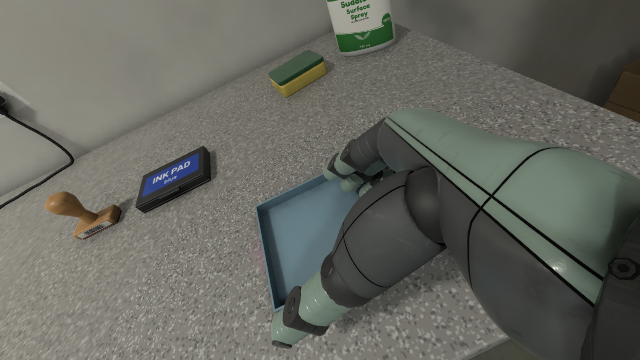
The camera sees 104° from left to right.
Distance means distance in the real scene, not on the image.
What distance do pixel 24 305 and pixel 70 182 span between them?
282 millimetres

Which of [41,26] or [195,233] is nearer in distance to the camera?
[195,233]

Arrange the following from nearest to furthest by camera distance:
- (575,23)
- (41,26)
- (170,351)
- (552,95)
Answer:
(170,351) < (552,95) < (41,26) < (575,23)

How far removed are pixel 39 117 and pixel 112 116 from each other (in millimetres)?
125

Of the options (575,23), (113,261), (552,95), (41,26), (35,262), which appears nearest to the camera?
(552,95)

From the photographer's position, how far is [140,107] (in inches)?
22.40

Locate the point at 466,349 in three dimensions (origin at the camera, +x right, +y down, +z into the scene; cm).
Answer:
(9.7, 11.2, 16.6)

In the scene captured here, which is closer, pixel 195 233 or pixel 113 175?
pixel 195 233

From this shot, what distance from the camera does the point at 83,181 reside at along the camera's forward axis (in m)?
0.505

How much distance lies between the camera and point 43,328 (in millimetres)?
294

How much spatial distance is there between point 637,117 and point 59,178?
184.5 cm

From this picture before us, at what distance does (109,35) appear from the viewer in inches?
18.63

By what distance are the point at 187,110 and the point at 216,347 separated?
1.661 ft

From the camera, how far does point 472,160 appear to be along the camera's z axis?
0.076m

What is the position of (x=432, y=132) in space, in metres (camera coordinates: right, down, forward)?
(0.045, -0.019, 0.100)

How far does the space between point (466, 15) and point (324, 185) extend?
2.325 feet

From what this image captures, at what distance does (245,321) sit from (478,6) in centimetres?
88.8

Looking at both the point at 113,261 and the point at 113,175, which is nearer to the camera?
the point at 113,261

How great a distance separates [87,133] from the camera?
1.866ft

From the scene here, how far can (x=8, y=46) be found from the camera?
440 mm

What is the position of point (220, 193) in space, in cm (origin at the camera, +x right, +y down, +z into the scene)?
(-13.7, 1.9, 34.7)

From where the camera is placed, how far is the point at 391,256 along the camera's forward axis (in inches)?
3.67

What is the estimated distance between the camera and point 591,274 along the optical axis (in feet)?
0.157
